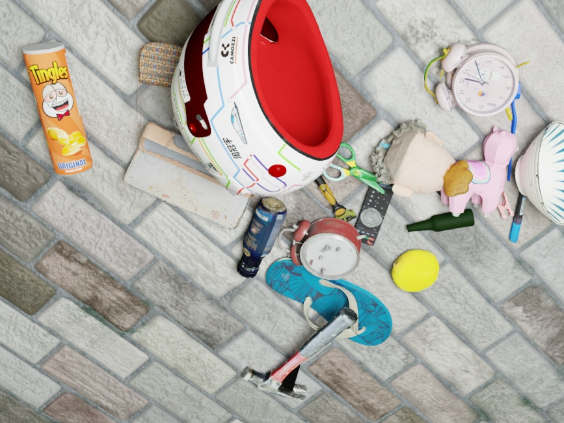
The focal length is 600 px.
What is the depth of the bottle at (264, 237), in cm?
110.2
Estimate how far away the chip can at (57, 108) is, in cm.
98.1
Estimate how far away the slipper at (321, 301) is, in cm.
117.3
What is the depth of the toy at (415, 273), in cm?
115.1
